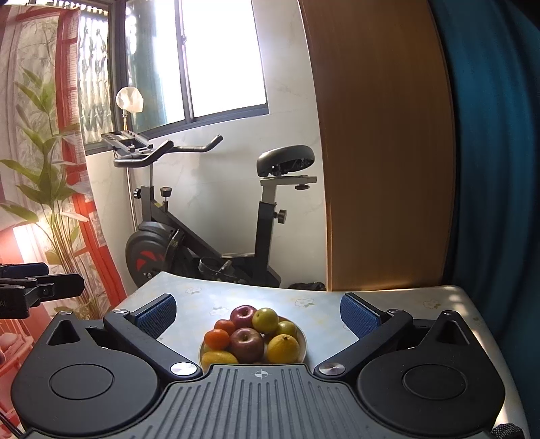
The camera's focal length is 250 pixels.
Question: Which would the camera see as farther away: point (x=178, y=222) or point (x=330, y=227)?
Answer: Point (x=178, y=222).

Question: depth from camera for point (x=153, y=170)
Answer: 135.3 centimetres.

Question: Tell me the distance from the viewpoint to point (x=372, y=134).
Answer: 45.8 centimetres.

